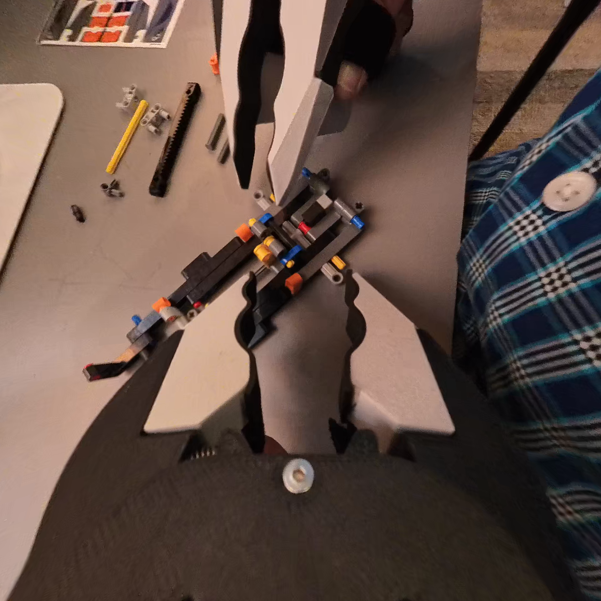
Prompt: Distance from camera to the surface at (93,333): does it exceed 13 centimetres?
Response: Yes.

Prompt: How far off is the surface at (93,333) from the surface at (39,303)? Roughly is fine. Write numbers in words.
Response: Six centimetres.

Prompt: If I'm looking through this camera, how far away is the surface at (39,303)? Roughly is fine. Write numbers in words.
Response: Twenty centimetres.

Prompt: what depth is the surface at (577,173) at
Roughly is fine. Write numbers in words.
Response: Seven centimetres.

Prompt: For the surface at (114,195) and the surface at (492,142), whose distance to the camera is larger?
Response: The surface at (492,142).

Prompt: I want to know how far the surface at (532,463) is from the camera. Roughly is fine. Write numbers in words.
Response: Nine centimetres.

